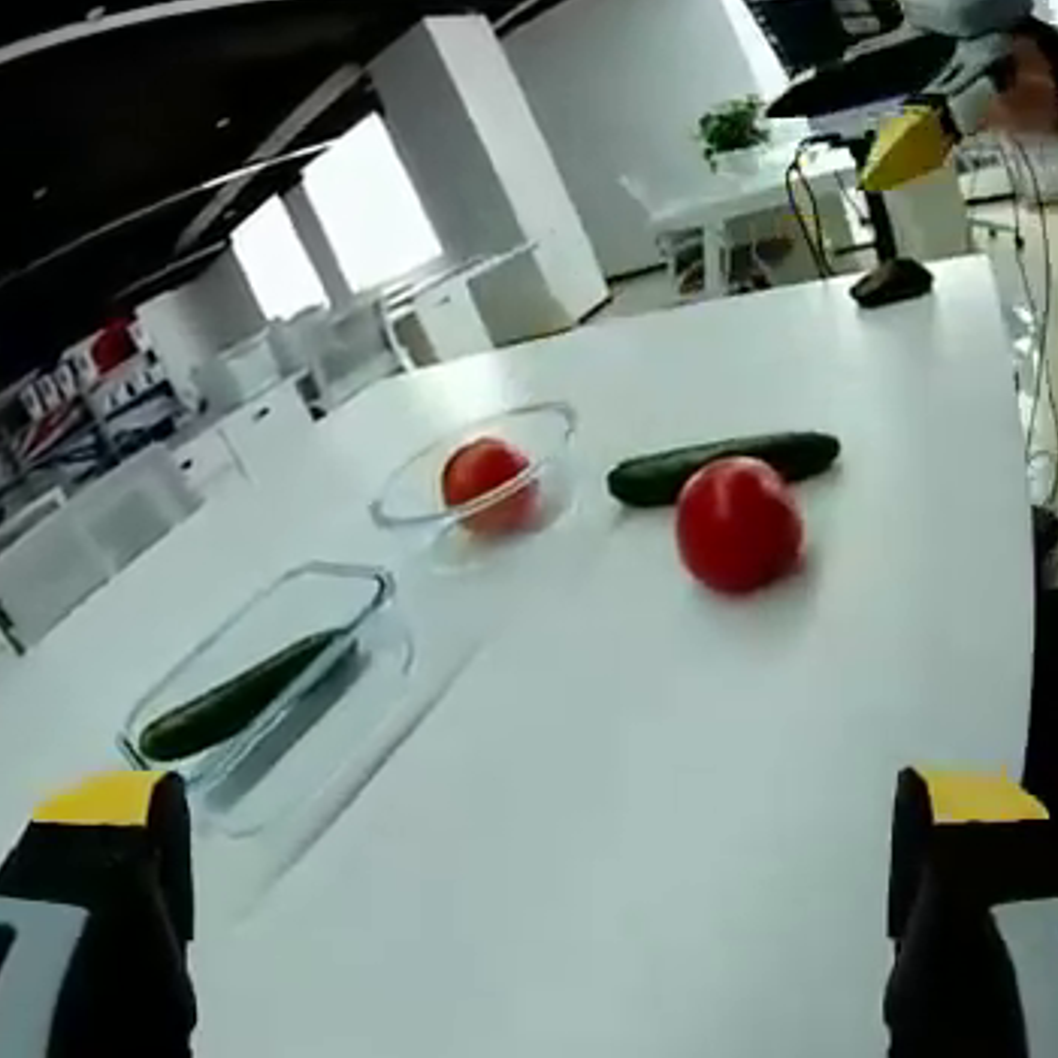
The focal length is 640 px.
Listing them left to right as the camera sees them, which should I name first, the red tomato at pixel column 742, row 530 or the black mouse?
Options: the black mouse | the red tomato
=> the red tomato
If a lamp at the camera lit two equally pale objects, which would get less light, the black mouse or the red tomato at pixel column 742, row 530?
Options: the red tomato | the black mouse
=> the black mouse
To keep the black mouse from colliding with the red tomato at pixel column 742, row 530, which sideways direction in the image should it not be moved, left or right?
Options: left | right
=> left
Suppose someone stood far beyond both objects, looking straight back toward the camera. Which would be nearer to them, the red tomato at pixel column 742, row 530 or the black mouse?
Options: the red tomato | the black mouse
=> the black mouse
